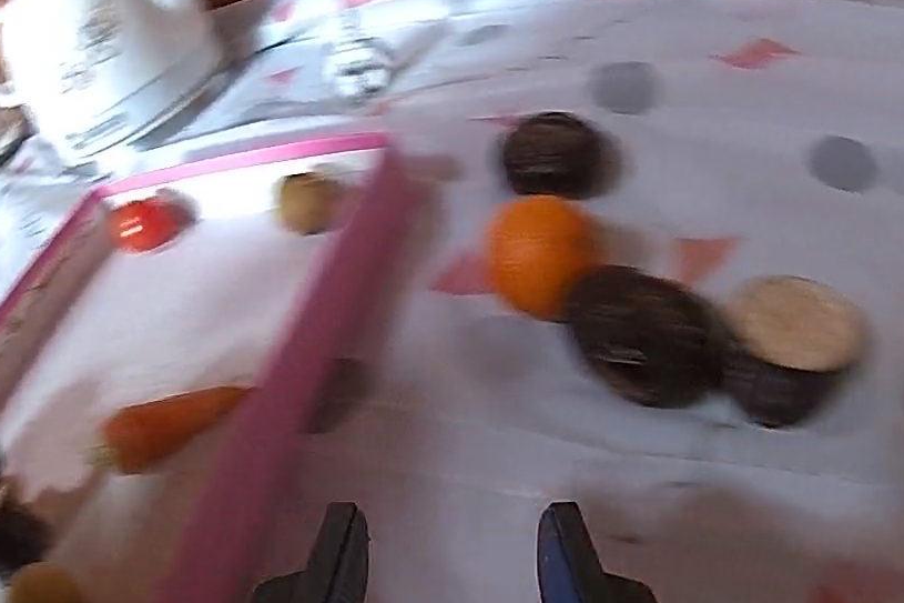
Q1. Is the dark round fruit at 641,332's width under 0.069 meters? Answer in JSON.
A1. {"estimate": true}

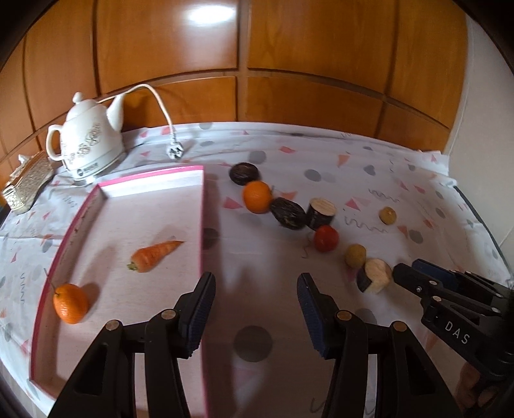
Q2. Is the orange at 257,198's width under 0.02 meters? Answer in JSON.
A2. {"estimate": false}

